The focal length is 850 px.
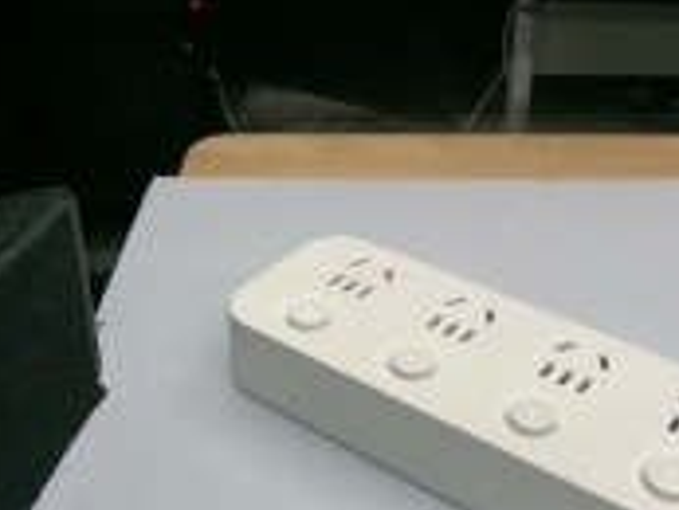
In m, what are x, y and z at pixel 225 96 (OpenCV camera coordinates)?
(-0.255, -0.363, 1.990)

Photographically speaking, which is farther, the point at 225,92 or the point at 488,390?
the point at 225,92

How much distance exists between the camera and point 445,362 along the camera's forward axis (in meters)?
0.270

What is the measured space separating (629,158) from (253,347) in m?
0.337

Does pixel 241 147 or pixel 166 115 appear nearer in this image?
pixel 241 147

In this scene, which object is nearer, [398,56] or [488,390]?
[488,390]

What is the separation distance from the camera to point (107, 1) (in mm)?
1418

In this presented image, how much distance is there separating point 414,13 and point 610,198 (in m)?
1.468

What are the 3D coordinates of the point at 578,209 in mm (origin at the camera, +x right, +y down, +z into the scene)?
(122, -23, 426)

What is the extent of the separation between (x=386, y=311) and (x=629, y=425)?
0.090m

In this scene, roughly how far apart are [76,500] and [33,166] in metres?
1.333

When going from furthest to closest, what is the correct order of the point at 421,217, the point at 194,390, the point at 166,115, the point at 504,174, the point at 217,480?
the point at 166,115 > the point at 504,174 > the point at 421,217 > the point at 194,390 > the point at 217,480

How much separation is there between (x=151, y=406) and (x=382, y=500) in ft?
0.295

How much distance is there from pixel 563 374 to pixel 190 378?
133 mm

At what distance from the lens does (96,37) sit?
1445 millimetres

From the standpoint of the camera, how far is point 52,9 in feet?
4.667

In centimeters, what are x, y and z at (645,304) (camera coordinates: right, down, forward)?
(13.1, 2.1, 35.3)

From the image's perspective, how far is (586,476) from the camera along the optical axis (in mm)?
229

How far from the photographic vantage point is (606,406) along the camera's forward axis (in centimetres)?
25.2

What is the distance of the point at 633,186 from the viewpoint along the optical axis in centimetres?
44.5

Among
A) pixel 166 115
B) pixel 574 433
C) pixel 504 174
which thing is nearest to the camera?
pixel 574 433

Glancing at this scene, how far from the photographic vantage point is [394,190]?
443 mm

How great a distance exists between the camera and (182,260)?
380 millimetres
